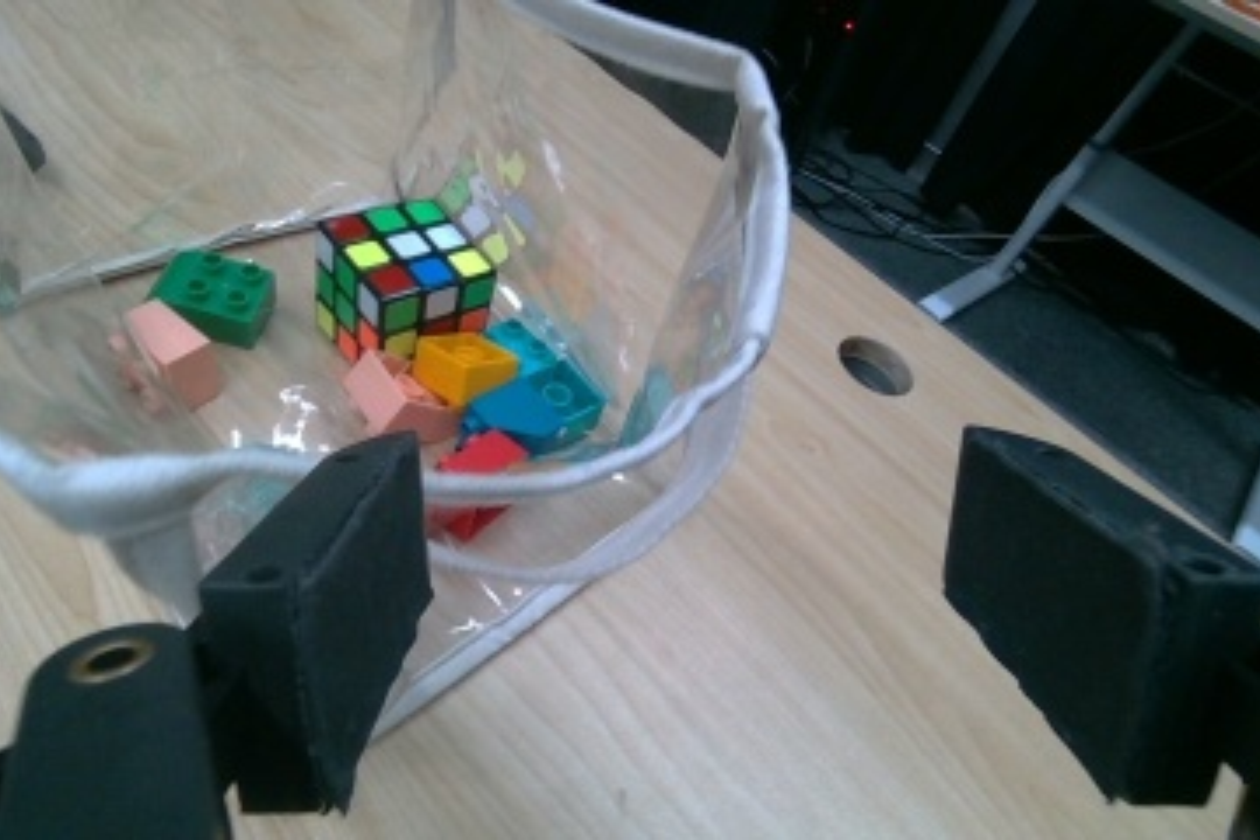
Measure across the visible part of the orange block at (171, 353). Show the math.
Physical size: about 2.2 cm
Edges: (154, 371), (196, 329)
Apparent size = sqrt((196 - 154)^2 + (371 - 329)^2) = 59 px
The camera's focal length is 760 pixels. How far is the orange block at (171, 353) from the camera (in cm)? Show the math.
Distance = focal length * physical size / apparent size = 760 * 2.2 / 59 = 28.3 cm
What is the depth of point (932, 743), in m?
0.30
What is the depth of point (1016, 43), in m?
1.81
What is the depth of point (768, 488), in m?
0.37
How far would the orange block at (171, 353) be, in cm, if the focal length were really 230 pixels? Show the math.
Distance = focal length * physical size / apparent size = 230 * 2.2 / 59 = 8.6 cm
